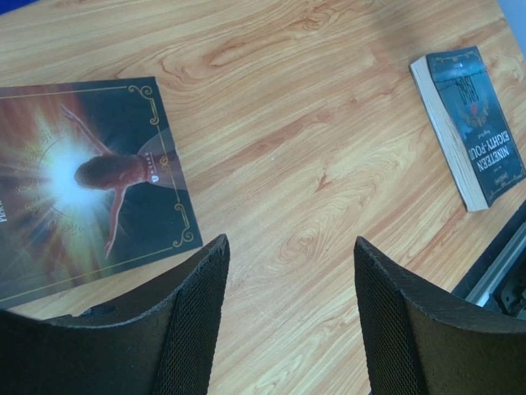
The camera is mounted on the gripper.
The lateral offset of the navy book at pixel (64,207) from the gripper fingertips is 16.2 centimetres to the left.
The navy book at pixel (64,207) is at a depth of 25.1 centimetres.
